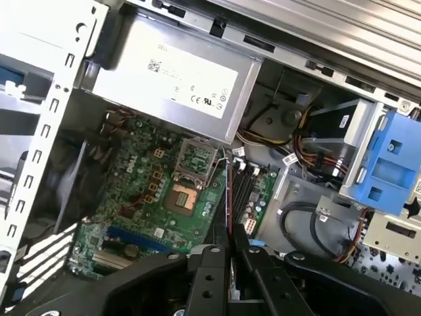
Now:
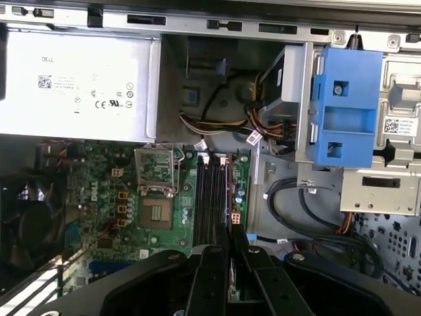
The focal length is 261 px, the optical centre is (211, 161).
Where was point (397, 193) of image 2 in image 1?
[410, 242]
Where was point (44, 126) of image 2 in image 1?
[141, 102]
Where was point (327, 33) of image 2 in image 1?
[396, 100]
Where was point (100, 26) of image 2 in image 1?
[220, 37]
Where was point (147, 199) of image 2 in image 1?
[178, 184]
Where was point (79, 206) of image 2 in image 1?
[116, 173]
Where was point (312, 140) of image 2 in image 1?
[358, 181]
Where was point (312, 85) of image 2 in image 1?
[371, 137]
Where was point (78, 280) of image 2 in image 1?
[92, 239]
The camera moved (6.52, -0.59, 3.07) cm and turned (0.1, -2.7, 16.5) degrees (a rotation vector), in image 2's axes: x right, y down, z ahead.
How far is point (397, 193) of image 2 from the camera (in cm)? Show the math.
In image 1: (410, 242)
Lens distortion: small
Corrected for the turn = (410, 242) rotated by (-0.1, 2.7, -16.5) degrees = (446, 182)
Shift in x = 446 - 397 = 49 px
Pixels from centre = 446 - 211 = 235 px
Depth = (focal length * move right - pixels from centre * move ahead) / shift = (261 * 6.52 - 235 * 3.07) / 49 = (1701.72 - 721.45) / 49 = 980.27 / 49 = 20.0 cm
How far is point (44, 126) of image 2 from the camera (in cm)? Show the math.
In image 1: (141, 102)
Lens distortion: small
Corrected for the turn = (141, 102) rotated by (-0.1, 2.7, -16.5) degrees = (140, 123)
Shift in x = 140 - 44 = 96 px
Pixels from centre = 140 - 211 = -71 px
Depth = (focal length * move right - pixels from centre * move ahead) / shift = (261 * 6.52 - (-71) * 3.07) / 96 = (1701.72 - (-217.97)) / 96 = 1919.69 / 96 = 20.0 cm
